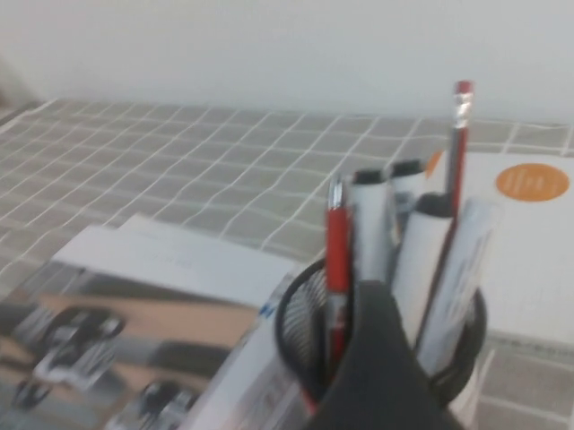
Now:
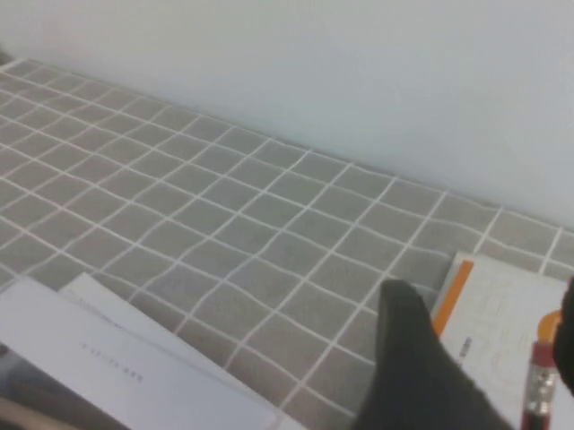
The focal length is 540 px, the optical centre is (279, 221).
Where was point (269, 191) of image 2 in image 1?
[275, 146]
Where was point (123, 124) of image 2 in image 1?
[147, 126]
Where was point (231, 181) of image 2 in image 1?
[243, 146]
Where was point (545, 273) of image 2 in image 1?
[506, 153]
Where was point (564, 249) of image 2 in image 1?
[523, 135]
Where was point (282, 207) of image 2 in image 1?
[286, 154]
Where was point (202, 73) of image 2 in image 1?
[205, 71]
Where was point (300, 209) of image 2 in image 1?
[302, 153]
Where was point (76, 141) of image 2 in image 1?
[111, 146]
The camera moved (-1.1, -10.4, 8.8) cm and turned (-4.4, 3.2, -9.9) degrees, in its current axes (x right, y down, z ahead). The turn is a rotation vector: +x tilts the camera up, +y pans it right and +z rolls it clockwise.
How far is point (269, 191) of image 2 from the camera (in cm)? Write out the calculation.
Match in image 1: (275, 146)
Lens distortion: small
Corrected for the turn = (275, 146) rotated by (4.4, -3.2, 9.9) degrees = (261, 101)
Disparity in y = 101 - 191 = -90 px
Pixels from centre = 101 - 221 = -120 px
Depth = (focal length * move down - pixels from centre * move ahead) / disparity = (540 * (-10.4) - (-120) * 8.8) / (-90) = (-5616 - (-1056)) / (-90) = -4560 / (-90) = 50.7 cm
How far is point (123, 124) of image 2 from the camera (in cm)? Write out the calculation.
Match in image 1: (147, 126)
Lens distortion: small
Corrected for the turn = (147, 126) rotated by (4.4, -3.2, 9.9) degrees = (135, 56)
Disparity in y = 56 - 124 = -68 px
Pixels from centre = 56 - 221 = -165 px
Depth = (focal length * move down - pixels from centre * move ahead) / disparity = (540 * (-10.4) - (-165) * 8.8) / (-68) = (-5616 - (-1452)) / (-68) = -4164 / (-68) = 61.2 cm
